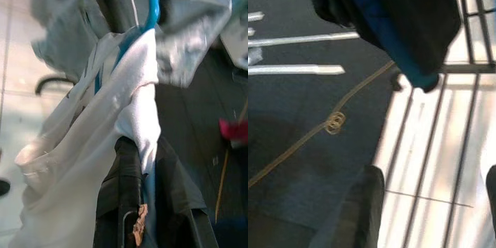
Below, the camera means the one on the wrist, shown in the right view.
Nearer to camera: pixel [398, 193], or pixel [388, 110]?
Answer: Pixel [398, 193].
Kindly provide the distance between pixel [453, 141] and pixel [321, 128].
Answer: 513 mm.
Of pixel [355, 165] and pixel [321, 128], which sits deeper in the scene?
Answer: Pixel [321, 128].
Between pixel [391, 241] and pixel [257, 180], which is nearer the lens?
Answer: Pixel [391, 241].
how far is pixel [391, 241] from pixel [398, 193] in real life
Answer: 141 mm.
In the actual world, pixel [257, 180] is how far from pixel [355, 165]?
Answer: 425 mm.
